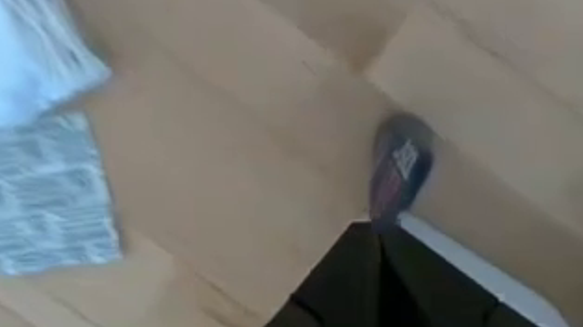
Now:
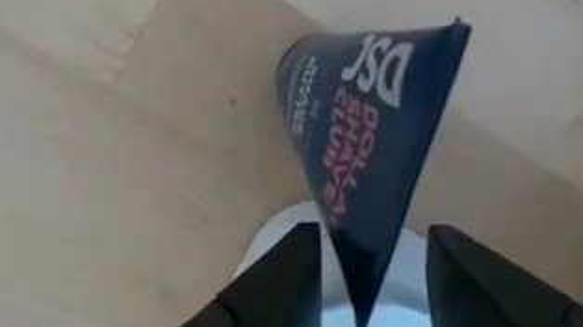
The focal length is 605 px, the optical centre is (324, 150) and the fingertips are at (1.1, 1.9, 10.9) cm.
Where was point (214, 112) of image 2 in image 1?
[335, 153]
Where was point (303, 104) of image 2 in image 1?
[377, 163]
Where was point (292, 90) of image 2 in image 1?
[378, 149]
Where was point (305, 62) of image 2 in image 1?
[386, 135]
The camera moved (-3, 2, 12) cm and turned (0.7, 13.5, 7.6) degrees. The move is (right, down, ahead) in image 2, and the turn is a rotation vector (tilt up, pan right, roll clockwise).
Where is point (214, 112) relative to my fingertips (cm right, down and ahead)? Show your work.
Same point in image 1: (335, 153)
Lens distortion: small
Without the rotation = (335, 153) rotated by (-0.7, -13.5, -7.6) degrees = (192, 169)
Disparity in y = 169 - 112 = 57 px
Pixels from centre = 169 - 150 = 19 px
Depth = (focal length * move down - pixels from centre * move ahead) / disparity = (605 * 2 - 19 * 12) / 57 = (1210 - 228) / 57 = 982 / 57 = 17.2 cm
Right of the camera = (x - centre x) * depth / focal length = (214 - 324) * 17.2 / 605 = -3.1 cm
Down from the camera = (y - centre y) * depth / focal length = (112 - 150) * 17.2 / 605 = -1.1 cm
Offset = (right, down, depth) - fingertips = (-3.1, -1.1, 17.2) - (1.1, 1.9, 10.9) = (-4.2, -3.0, 6.3) cm
Is that point where the fingertips would close? no
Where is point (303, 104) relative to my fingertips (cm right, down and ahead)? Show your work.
Same point in image 1: (377, 163)
Lens distortion: small
Without the rotation = (377, 163) rotated by (-0.7, -13.5, -7.6) degrees = (236, 173)
Disparity in y = 173 - 104 = 69 px
Pixels from centre = 173 - 150 = 23 px
Depth = (focal length * move down - pixels from centre * move ahead) / disparity = (605 * 2 - 23 * 12) / 69 = (1210 - 276) / 69 = 934 / 69 = 13.5 cm
Right of the camera = (x - centre x) * depth / focal length = (303 - 324) * 13.5 / 605 = -0.5 cm
Down from the camera = (y - centre y) * depth / focal length = (104 - 150) * 13.5 / 605 = -1.0 cm
Offset = (right, down, depth) - fingertips = (-0.5, -1.0, 13.5) - (1.1, 1.9, 10.9) = (-1.6, -2.9, 2.6) cm
Is that point where the fingertips would close? no
